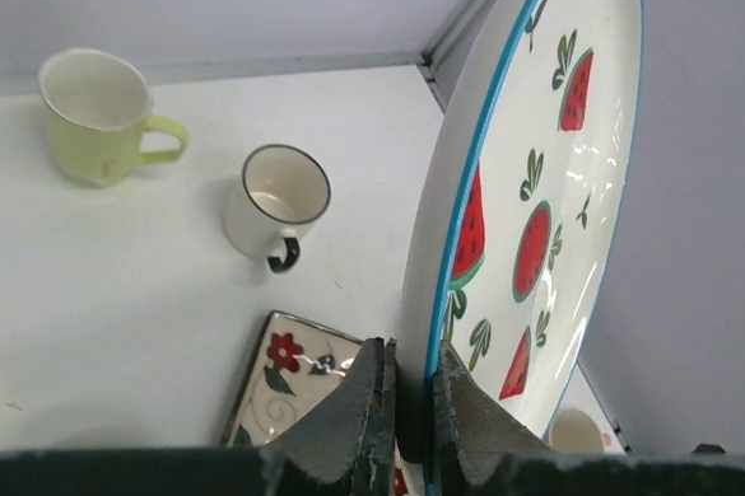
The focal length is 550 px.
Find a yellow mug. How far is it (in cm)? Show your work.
Position in the image: (96, 90)
Edge pixels: (84, 49), (129, 170)
Span in pixels = sqrt((129 - 84)^2 + (170 - 49)^2) = 129 px
True span ≈ 10.8 cm
Depth = focal length * true span / span in pixels = 550 * 10.8 / 129 = 46.0 cm
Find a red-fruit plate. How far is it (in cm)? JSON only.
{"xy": [526, 173], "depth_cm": 18.5}
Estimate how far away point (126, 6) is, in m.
0.54
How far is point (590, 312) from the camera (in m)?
0.29
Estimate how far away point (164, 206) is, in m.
0.57
